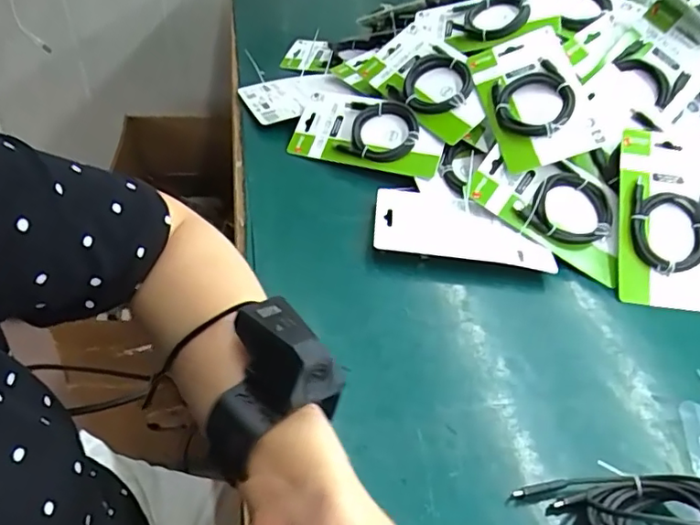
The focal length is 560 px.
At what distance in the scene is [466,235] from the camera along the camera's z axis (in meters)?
0.566

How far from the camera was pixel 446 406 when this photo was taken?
0.432 m

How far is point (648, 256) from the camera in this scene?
0.555 meters

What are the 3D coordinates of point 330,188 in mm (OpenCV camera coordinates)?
(-22, -82, 626)

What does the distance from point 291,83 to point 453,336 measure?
39.9cm

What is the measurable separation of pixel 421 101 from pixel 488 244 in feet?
0.697

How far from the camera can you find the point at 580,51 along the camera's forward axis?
0.654 m

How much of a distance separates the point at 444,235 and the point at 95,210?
0.349 metres

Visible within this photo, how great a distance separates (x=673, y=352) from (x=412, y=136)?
0.335 metres

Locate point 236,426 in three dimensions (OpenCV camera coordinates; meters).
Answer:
(-0.057, 0.083, 0.281)

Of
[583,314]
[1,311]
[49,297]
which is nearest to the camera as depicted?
[1,311]

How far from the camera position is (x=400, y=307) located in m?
0.499

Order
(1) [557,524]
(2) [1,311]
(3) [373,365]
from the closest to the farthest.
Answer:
(2) [1,311] → (1) [557,524] → (3) [373,365]

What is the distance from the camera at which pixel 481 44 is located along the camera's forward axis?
25.82 inches

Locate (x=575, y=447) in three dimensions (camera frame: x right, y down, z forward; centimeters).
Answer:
(16.8, 13.8, 41.9)

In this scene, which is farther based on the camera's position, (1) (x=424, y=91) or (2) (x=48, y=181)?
(1) (x=424, y=91)

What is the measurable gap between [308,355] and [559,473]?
0.247m

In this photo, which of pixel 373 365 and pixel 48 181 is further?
pixel 373 365

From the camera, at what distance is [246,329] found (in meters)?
0.294

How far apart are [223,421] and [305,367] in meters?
0.064

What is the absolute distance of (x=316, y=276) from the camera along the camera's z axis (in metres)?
0.540

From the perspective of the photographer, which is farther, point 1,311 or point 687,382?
point 687,382

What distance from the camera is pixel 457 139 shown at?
0.625m
